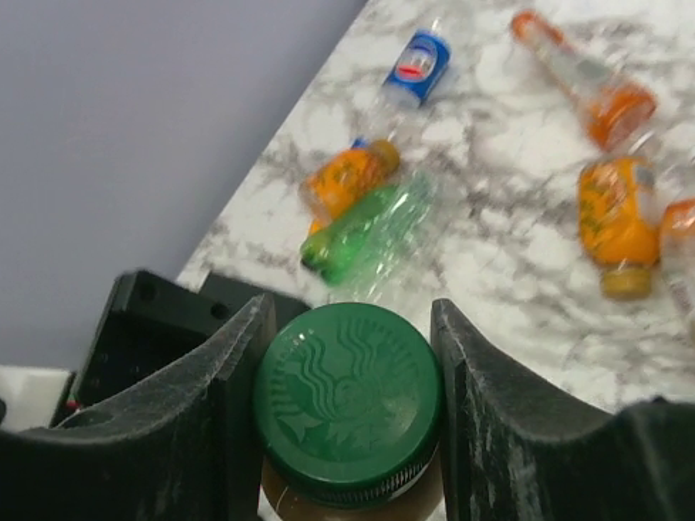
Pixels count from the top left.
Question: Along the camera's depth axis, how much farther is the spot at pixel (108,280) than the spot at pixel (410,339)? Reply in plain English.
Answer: 0.638 m more distance.

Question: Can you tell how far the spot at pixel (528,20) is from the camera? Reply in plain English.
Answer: Maybe 0.555 m.

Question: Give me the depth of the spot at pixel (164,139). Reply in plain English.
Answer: 0.744 m, roughly.

